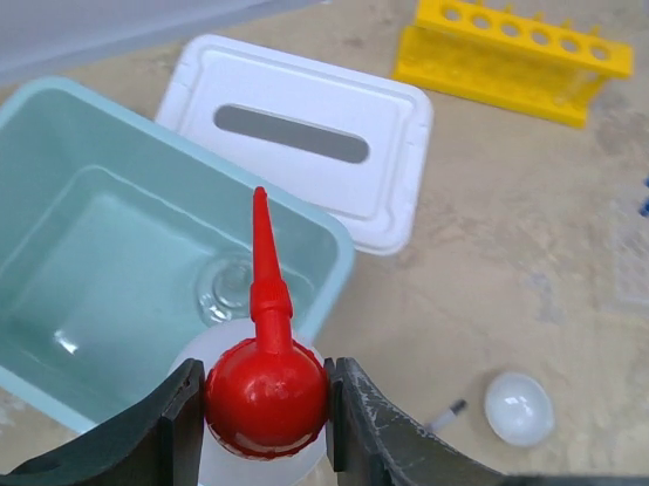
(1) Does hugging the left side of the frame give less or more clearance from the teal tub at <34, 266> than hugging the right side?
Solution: Less
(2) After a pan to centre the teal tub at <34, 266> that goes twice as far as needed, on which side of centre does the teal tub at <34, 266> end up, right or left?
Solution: Right
